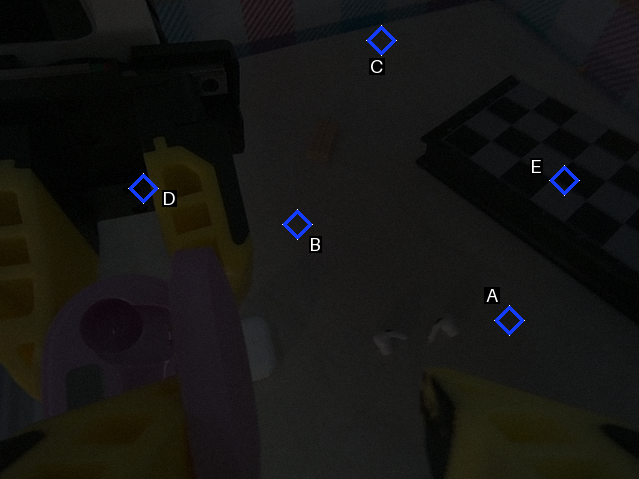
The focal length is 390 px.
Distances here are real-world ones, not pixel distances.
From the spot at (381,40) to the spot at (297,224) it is 39.3 centimeters.
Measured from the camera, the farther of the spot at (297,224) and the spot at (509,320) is the spot at (297,224).
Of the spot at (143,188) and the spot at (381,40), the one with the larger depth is the spot at (381,40).
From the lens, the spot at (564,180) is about 42.1 centimeters away.
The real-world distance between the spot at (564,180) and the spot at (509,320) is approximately 16.9 centimeters.
